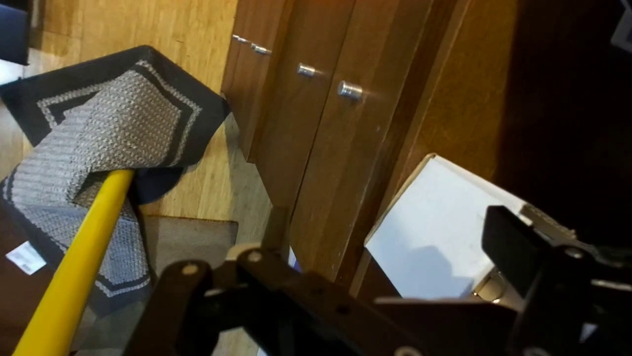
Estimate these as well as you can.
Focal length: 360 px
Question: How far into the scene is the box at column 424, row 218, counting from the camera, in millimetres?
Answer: 235

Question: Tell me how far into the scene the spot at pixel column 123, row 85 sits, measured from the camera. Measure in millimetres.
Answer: 1178

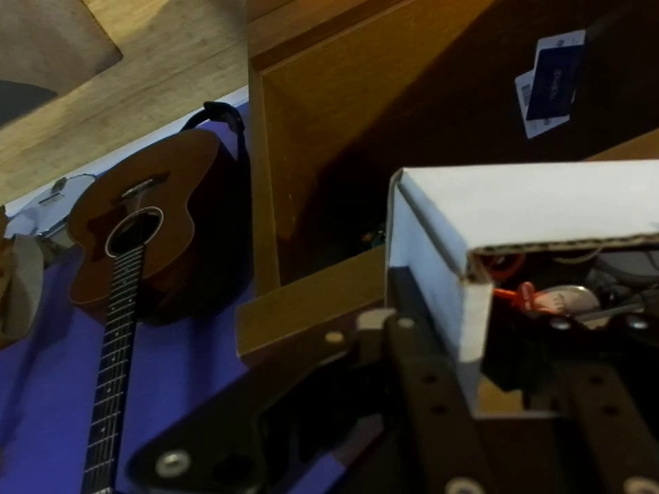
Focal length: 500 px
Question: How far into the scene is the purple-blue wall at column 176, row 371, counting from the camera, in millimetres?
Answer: 844

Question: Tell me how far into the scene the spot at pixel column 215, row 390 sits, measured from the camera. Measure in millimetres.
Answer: 781

